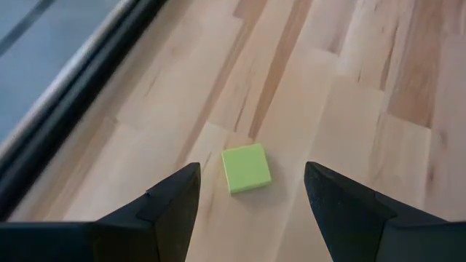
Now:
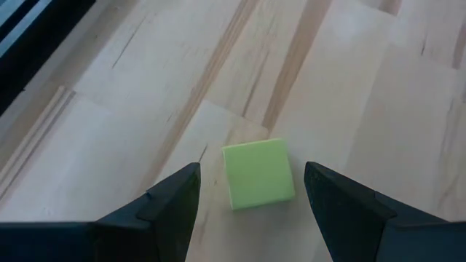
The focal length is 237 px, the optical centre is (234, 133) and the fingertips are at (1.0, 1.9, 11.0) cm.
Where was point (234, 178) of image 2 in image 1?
[230, 171]
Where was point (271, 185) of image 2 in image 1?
[255, 174]
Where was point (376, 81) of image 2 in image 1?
[327, 102]
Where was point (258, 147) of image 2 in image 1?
[246, 150]
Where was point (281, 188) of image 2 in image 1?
[262, 176]
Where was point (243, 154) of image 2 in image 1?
[236, 155]
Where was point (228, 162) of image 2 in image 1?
[226, 161]
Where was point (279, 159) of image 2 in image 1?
[259, 156]
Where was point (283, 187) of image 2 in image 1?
[263, 175]
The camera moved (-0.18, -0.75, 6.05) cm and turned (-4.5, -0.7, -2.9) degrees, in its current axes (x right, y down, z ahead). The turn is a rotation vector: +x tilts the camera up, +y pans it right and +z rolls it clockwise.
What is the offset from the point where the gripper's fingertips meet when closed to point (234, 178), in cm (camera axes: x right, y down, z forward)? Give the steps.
Match in image 1: (230, 171)
Lens distortion: small
Without the rotation = (230, 171) rotated by (4.5, 0.7, 2.9) degrees = (231, 152)
Parallax in y = 152 − 178 = -26 px
Pixels from centre = 152 − 133 = 19 px
Depth = (focal length × move down − pixels from centre × move ahead) / parallax = (237 × (-0.75) − 19 × 6.05) / (-26) = (-177.75 − 114.95) / (-26) = -292.7 / (-26) = 11.3 cm
Right of the camera = (x − centre x) × depth / focal length = (234 − 234) × 11.3 / 237 = 0.0 cm
Down from the camera = (y − centre y) × depth / focal length = (178 − 133) × 11.3 / 237 = 2.1 cm
Offset = (right, down, depth) − fingertips = (0.0, 2.1, 11.3) − (1.0, 1.9, 11.0) = (-1.0, 0.2, 0.3) cm
Is that point where the fingertips would close? yes
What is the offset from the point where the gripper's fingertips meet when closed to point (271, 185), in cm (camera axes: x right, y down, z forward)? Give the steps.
Match in image 1: (255, 174)
Lens distortion: small
Without the rotation = (255, 174) rotated by (4.5, 0.7, 2.9) degrees = (256, 156)
Parallax in y = 156 − 185 = -29 px
Pixels from centre = 156 − 133 = 23 px
Depth = (focal length × move down − pixels from centre × move ahead) / parallax = (237 × (-0.75) − 23 × 6.05) / (-29) = (-177.75 − 139.15) / (-29) = -316.9 / (-29) = 10.9 cm
Right of the camera = (x − centre x) × depth / focal length = (271 − 234) × 10.9 / 237 = 1.7 cm
Down from the camera = (y − centre y) × depth / focal length = (185 − 133) × 10.9 / 237 = 2.4 cm
Offset = (right, down, depth) − fingertips = (1.7, 2.4, 10.9) − (1.0, 1.9, 11.0) = (0.7, 0.5, -0.1) cm
Is that point where the fingertips would close? yes
